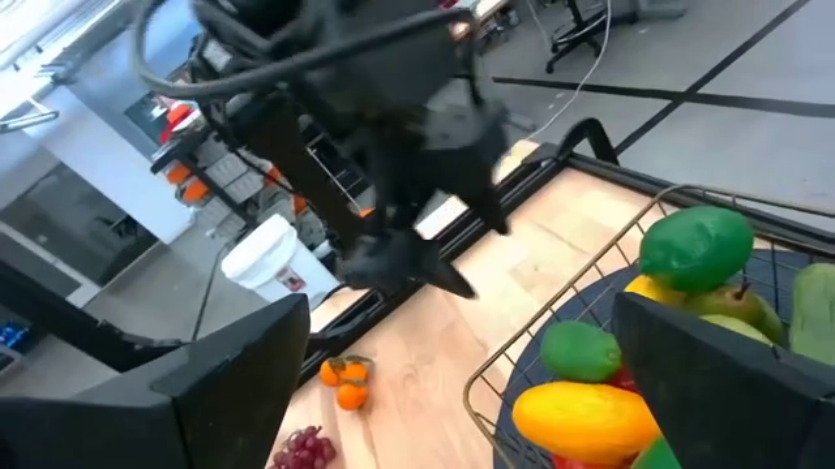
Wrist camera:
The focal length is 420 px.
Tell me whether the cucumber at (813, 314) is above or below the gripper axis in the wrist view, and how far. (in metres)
down by 0.083
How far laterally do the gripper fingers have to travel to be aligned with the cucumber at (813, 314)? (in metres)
right by 0.239
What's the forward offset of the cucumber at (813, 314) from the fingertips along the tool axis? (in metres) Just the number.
0.135
